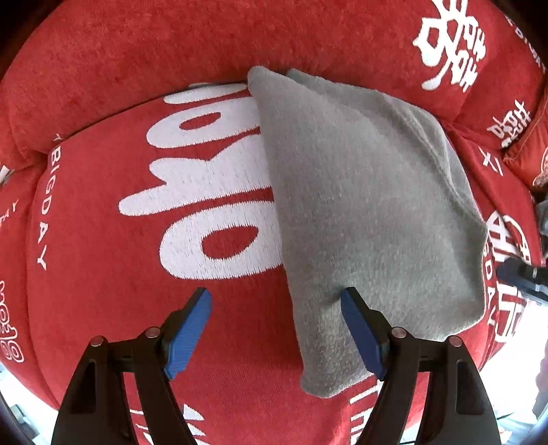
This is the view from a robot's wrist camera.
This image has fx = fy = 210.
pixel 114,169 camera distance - 16.3 centimetres
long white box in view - no
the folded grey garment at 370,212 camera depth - 13.3 centimetres
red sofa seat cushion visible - yes
